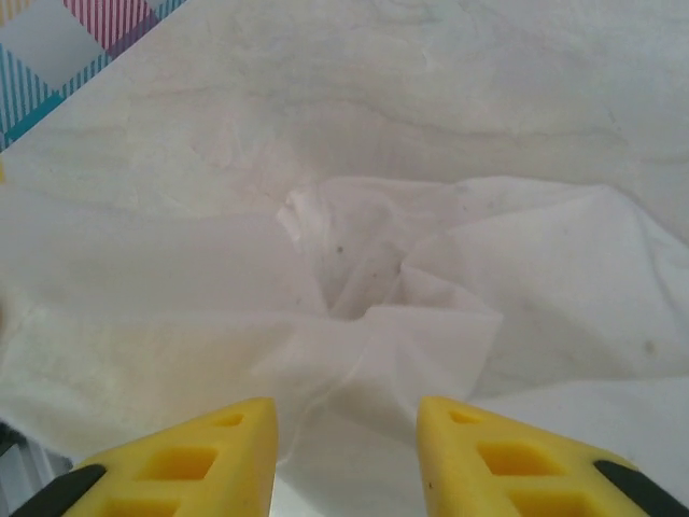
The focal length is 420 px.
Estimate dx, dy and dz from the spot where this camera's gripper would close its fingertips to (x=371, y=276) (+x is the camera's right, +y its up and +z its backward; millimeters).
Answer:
(19, 25, -171)

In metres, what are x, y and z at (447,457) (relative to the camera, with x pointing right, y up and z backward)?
(0.018, -0.032, -0.069)

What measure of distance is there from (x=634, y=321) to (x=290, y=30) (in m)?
0.428

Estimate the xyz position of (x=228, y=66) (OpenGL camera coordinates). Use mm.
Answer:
(-122, 213, -463)

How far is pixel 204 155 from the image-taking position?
41.3 cm

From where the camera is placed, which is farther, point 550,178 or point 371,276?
point 550,178

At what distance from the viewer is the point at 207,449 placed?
7.0 cm

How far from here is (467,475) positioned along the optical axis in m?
0.061

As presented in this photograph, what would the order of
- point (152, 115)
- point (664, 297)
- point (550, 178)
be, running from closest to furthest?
point (664, 297) → point (550, 178) → point (152, 115)

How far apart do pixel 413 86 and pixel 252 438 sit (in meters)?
0.365

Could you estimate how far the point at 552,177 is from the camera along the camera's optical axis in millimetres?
303

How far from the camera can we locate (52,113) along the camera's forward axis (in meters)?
0.523

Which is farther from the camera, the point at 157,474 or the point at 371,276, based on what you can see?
the point at 371,276

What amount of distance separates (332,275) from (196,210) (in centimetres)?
17.6

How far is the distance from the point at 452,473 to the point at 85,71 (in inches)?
27.26

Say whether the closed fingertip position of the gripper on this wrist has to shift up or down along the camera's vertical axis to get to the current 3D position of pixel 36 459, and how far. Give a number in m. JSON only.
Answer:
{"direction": "down", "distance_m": 0.114}

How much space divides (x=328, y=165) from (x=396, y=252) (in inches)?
5.31

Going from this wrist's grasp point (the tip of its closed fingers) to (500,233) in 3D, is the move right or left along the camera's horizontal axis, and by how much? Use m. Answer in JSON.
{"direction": "right", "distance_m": 0.089}

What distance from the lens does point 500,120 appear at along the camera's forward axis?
0.336 m

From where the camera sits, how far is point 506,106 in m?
0.341

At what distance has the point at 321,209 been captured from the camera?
0.299 meters

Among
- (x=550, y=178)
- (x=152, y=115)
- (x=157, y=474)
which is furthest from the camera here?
(x=152, y=115)

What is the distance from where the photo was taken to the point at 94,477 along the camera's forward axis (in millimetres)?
61

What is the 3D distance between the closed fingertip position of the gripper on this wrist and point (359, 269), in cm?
17.8

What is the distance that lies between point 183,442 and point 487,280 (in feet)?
0.636

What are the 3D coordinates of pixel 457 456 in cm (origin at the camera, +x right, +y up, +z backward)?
(1.8, -3.1, -6.6)

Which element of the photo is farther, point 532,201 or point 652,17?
point 652,17
